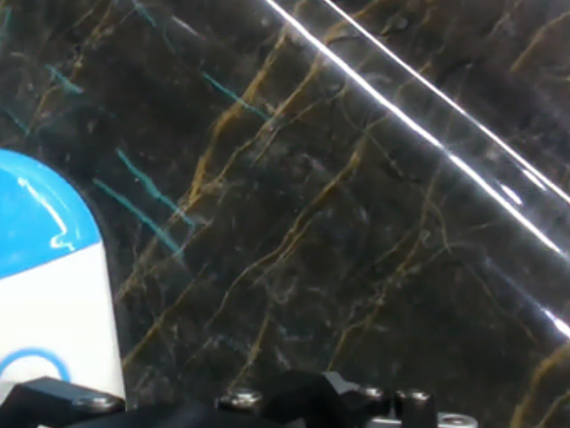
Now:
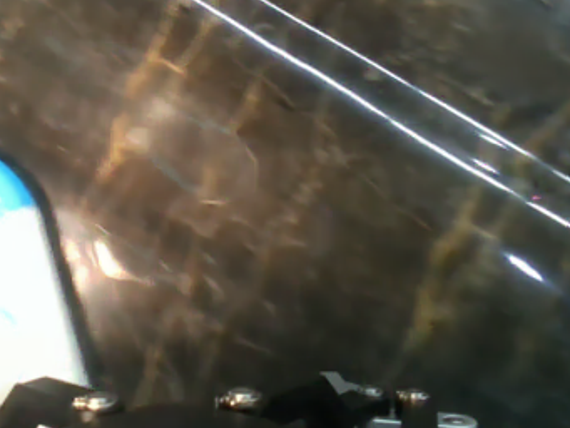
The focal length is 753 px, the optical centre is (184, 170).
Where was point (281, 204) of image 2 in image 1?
[369, 283]
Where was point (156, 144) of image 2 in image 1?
[240, 192]
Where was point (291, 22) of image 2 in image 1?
[410, 77]
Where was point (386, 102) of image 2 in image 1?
[506, 187]
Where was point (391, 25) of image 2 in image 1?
[524, 99]
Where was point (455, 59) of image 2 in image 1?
out of view
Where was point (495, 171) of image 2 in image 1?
out of view
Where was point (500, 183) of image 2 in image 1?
out of view
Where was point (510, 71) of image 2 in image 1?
out of view
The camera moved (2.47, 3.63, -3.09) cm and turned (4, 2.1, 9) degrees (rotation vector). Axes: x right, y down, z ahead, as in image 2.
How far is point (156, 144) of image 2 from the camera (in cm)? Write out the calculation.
Same point in image 1: (240, 192)
Lens distortion: small
Corrected for the turn = (240, 192) rotated by (-4, -2.1, -9) degrees = (219, 238)
Disparity in y = 238 - 144 = 94 px
Pixels from centre = 238 - 170 = 68 px
Depth = (focal length * move down - pixels from centre * move ahead) / disparity = (753 * 3.63 - 68 * (-3.09)) / 94 = (2733.39 - (-210.12)) / 94 = 2943.51 / 94 = 31.3 cm
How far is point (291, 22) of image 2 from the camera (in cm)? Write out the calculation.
Same point in image 1: (410, 77)
Lens distortion: small
Corrected for the turn = (410, 77) rotated by (-4, -2.1, -9) degrees = (366, 99)
Disparity in y = 99 - 22 = 77 px
Pixels from centre = 99 - 170 = -71 px
Depth = (focal length * move down - pixels from centre * move ahead) / disparity = (753 * 3.63 - (-71) * (-3.09)) / 77 = (2733.39 - 219.39) / 77 = 2514 / 77 = 32.6 cm
